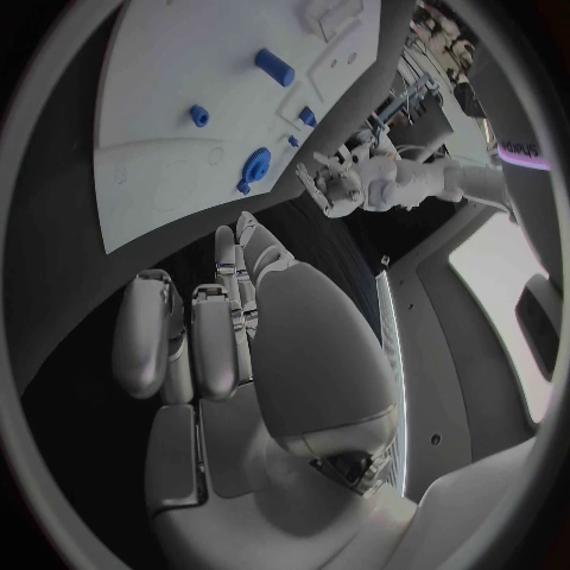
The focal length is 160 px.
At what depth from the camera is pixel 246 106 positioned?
12.9 centimetres

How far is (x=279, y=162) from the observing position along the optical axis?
0.925 feet

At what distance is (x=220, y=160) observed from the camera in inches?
6.82

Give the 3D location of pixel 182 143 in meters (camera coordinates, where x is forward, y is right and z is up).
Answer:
(0.114, -0.094, 0.108)

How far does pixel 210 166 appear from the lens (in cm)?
16.9

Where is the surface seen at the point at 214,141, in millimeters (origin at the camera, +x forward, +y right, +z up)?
(144, -74, 127)

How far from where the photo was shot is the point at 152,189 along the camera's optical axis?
0.123 meters

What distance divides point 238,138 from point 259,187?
136mm

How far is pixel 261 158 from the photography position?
0.715 feet

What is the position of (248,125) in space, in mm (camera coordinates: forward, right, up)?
(157, -39, 155)

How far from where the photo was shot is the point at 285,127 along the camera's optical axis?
207 mm

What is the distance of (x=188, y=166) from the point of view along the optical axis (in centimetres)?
14.1

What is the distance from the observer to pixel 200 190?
184 mm

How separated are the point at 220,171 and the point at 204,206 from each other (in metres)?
0.050

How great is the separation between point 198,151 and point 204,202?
77 millimetres
